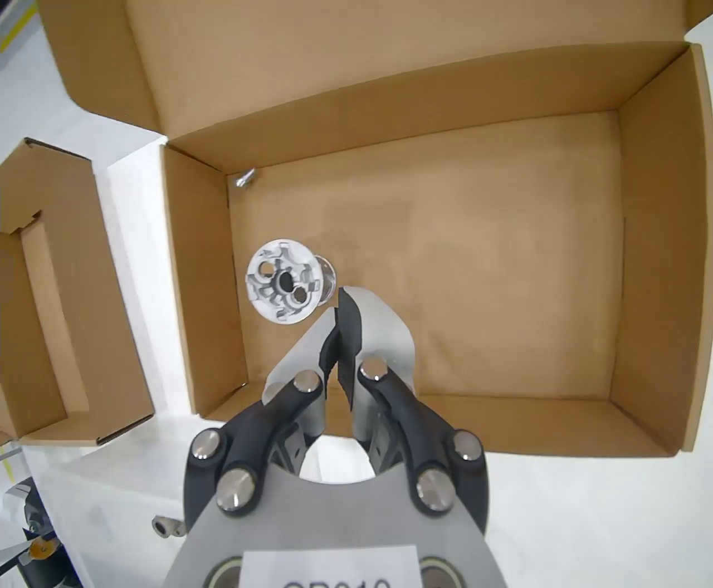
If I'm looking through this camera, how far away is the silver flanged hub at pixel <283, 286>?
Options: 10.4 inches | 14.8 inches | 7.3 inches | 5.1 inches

7.3 inches

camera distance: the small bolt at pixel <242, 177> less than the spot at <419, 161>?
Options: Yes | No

No

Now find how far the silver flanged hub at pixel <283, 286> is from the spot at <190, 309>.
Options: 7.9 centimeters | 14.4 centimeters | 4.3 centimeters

7.9 centimeters

